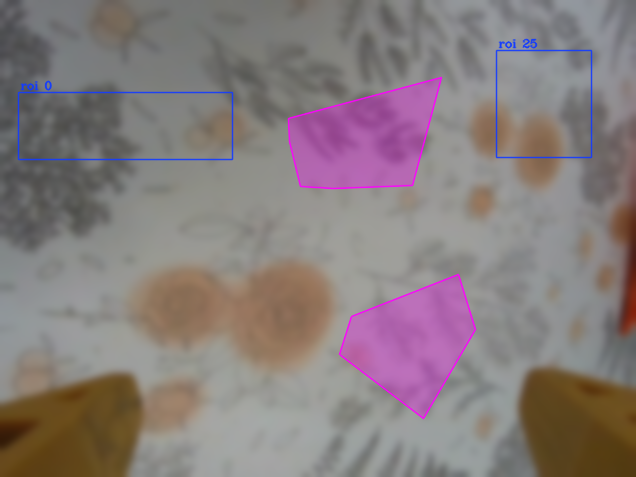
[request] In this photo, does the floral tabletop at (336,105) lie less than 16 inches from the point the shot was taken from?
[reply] Yes.
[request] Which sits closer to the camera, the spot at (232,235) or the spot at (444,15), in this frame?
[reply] spot at (232,235)
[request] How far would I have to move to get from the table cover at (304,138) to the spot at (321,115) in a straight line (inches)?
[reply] 0.5
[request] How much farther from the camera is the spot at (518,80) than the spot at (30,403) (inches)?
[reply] 5.7
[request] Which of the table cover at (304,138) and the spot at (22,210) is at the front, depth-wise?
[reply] spot at (22,210)
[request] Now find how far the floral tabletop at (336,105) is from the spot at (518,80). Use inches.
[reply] 4.5
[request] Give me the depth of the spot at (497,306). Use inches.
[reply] 9.5
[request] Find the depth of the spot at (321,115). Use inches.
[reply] 6.8
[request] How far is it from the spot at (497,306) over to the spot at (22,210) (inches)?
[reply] 9.0
